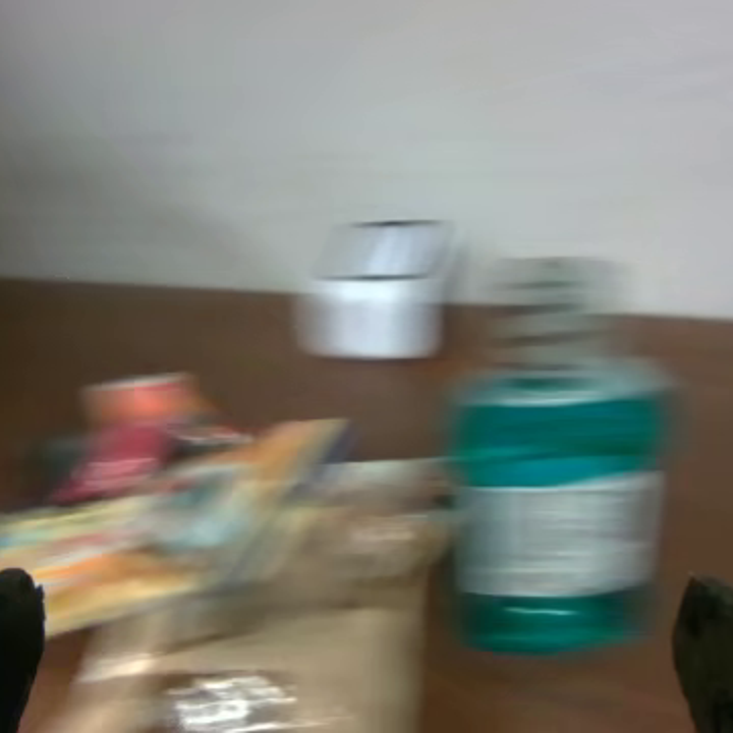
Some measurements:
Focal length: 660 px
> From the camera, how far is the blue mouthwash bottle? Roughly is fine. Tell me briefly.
Maybe 23 cm.
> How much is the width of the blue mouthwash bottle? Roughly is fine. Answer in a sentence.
I'd put it at 7 cm.
